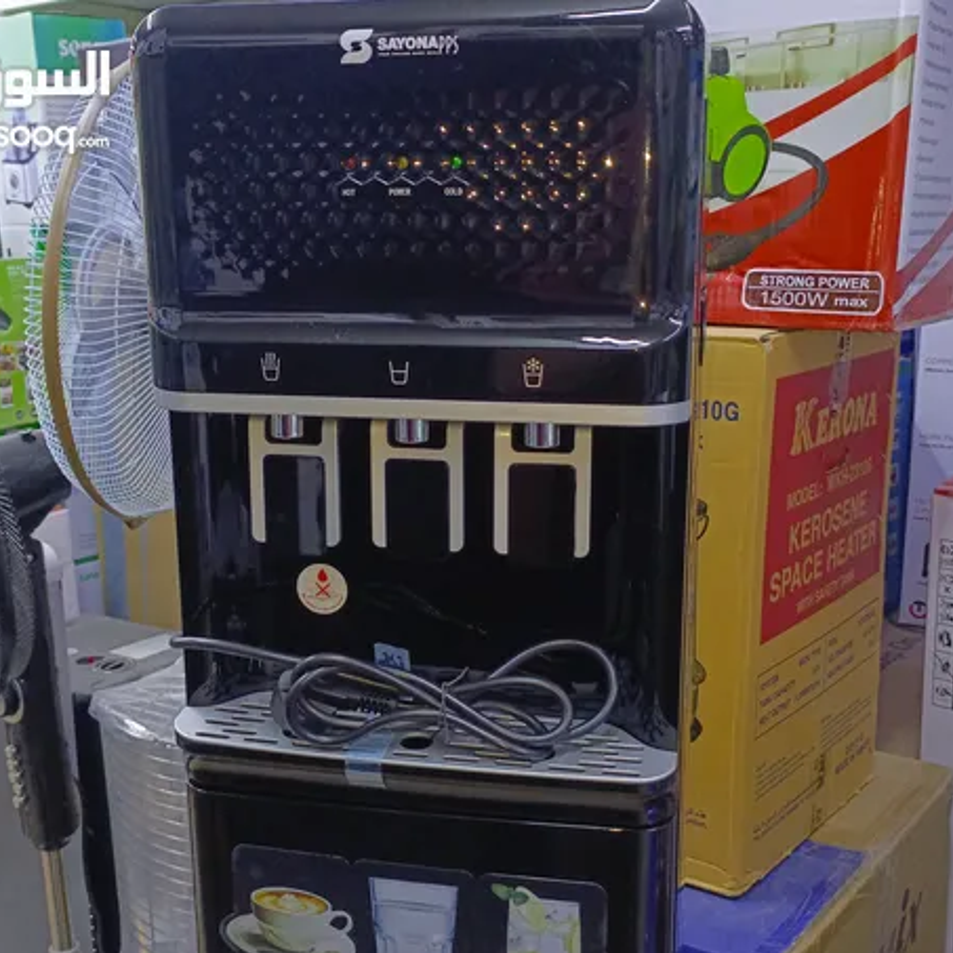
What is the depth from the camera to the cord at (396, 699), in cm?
84.8
